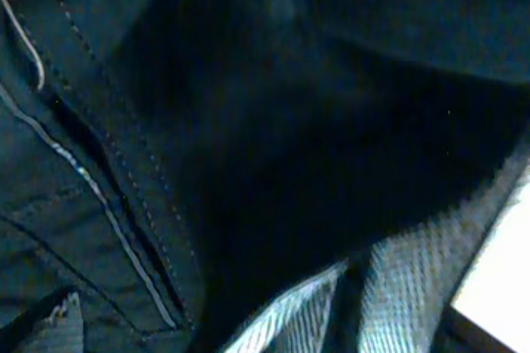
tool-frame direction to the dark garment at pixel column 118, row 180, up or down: Down.
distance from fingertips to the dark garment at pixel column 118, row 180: 10.3 cm.
